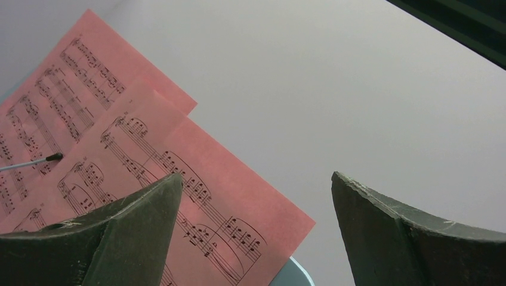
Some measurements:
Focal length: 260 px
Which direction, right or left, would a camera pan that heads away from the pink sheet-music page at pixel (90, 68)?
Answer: right
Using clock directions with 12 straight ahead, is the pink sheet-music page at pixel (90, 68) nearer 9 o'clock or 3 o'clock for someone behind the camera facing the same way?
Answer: 9 o'clock
